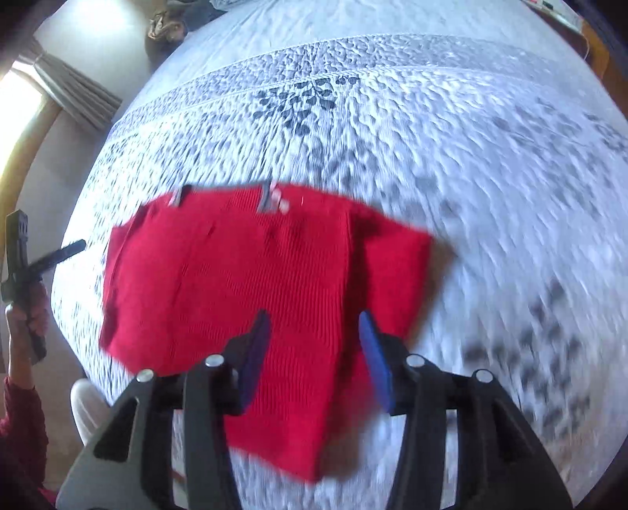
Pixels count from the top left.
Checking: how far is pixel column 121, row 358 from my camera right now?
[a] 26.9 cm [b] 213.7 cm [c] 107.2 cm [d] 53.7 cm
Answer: [a]
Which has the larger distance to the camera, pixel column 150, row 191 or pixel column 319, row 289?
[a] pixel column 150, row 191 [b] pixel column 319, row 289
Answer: [a]
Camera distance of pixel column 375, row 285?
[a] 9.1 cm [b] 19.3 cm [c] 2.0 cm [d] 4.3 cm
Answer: [b]
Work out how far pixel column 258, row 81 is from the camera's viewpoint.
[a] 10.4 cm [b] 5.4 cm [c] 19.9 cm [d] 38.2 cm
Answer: [d]
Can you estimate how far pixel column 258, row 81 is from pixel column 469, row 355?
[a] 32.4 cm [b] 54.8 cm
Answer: [b]
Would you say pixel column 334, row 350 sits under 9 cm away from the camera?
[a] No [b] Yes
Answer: [a]
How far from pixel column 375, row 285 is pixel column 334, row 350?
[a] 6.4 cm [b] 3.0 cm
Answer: [a]
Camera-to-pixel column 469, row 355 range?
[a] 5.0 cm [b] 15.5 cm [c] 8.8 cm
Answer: [b]
